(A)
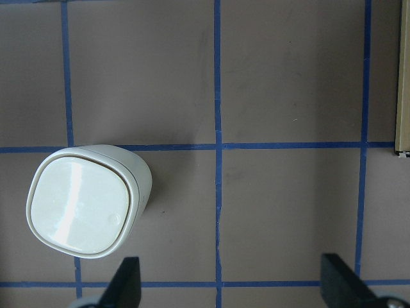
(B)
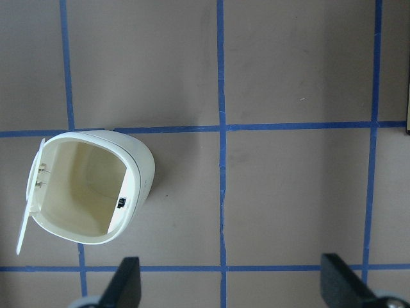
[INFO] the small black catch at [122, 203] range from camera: 35.4 cm
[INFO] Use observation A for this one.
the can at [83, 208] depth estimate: 35.9 cm
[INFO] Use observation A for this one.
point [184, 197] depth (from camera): 49.7 cm
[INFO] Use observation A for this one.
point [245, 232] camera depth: 50.2 cm
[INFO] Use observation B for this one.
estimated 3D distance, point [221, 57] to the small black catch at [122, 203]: 26.1 cm
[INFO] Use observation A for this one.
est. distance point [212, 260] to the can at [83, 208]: 24.8 cm
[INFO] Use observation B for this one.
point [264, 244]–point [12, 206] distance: 43.3 cm
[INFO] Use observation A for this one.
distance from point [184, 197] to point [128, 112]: 16.9 cm
